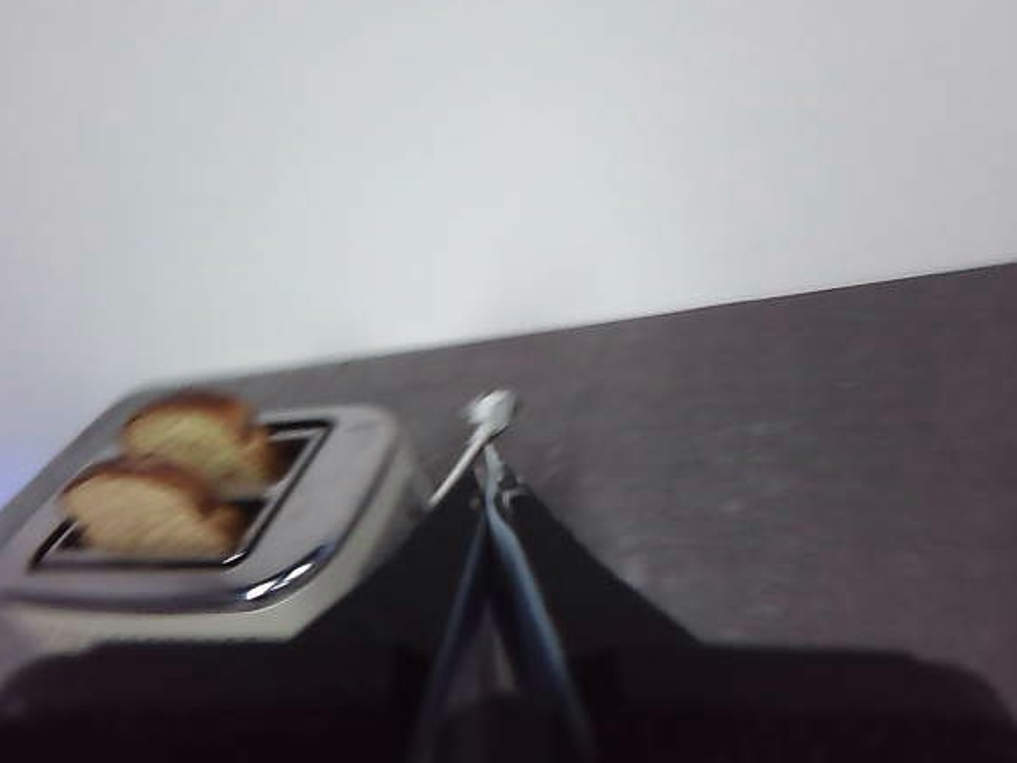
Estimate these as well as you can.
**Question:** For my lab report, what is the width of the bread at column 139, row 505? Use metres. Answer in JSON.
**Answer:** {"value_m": 0.055}

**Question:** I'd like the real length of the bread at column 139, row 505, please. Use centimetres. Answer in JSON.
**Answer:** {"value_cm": 10.7}

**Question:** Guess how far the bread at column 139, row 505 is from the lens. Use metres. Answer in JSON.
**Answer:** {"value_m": 0.445}

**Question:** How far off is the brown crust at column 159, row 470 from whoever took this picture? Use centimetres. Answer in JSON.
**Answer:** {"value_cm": 44.4}

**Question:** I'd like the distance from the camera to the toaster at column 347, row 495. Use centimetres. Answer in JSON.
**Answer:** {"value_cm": 43.1}

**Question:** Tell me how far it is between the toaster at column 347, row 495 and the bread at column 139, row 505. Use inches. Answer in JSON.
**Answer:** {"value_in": 4.7}

